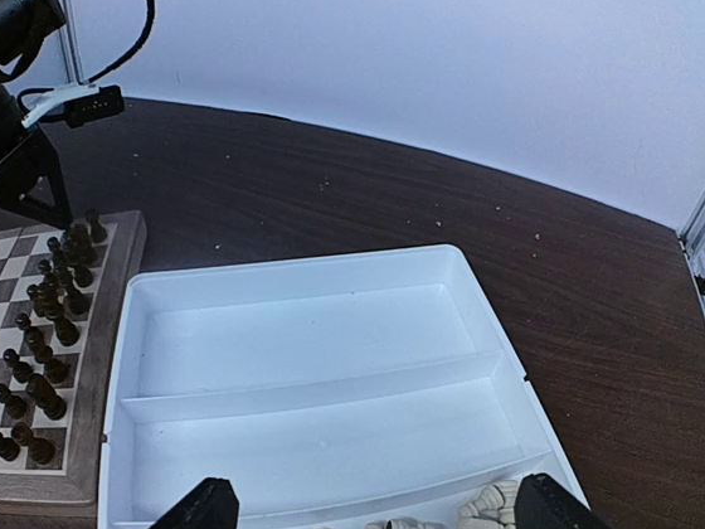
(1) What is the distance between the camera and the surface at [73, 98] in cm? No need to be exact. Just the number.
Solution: 29
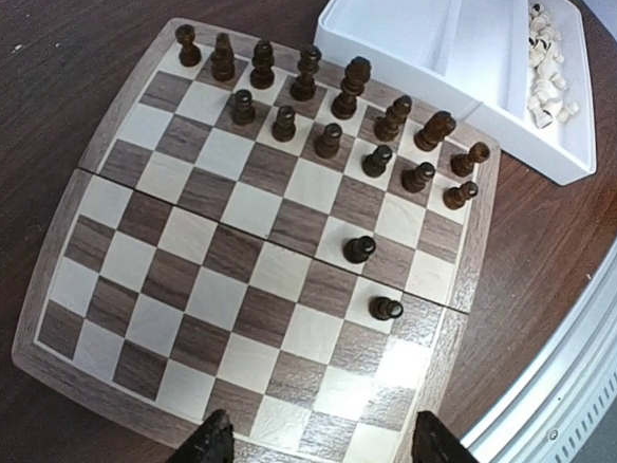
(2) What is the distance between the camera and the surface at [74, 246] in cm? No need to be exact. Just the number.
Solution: 20
